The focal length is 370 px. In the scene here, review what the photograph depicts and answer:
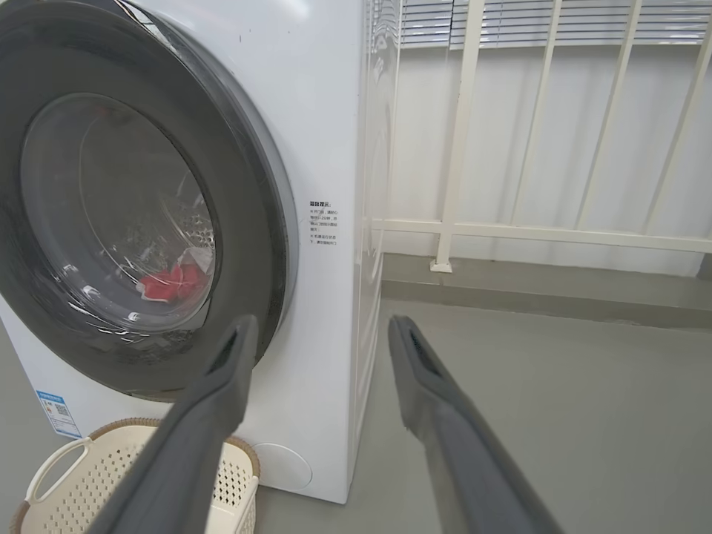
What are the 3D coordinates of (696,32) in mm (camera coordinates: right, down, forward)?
(920, -635, 1080)

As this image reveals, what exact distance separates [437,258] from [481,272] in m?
0.17

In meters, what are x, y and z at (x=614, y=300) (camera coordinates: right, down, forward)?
(0.799, 0.108, 1.210)

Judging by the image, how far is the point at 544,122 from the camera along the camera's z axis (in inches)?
50.64

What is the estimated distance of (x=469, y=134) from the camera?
133.2cm

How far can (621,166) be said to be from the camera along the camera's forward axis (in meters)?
1.28

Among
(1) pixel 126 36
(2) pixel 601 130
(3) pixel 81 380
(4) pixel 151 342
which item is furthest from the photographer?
(2) pixel 601 130

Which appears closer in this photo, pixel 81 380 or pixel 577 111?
pixel 81 380

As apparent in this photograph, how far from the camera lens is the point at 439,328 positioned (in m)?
1.16

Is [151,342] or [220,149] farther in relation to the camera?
[151,342]

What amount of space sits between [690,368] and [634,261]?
1.726 ft

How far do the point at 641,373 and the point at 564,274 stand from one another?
47.4 cm

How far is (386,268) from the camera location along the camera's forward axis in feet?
4.59

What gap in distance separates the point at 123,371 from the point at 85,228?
0.800ft

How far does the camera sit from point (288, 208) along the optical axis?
0.38m

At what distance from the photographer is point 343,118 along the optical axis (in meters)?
0.35

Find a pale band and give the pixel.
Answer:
(282, 223)

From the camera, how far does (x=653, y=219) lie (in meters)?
1.23
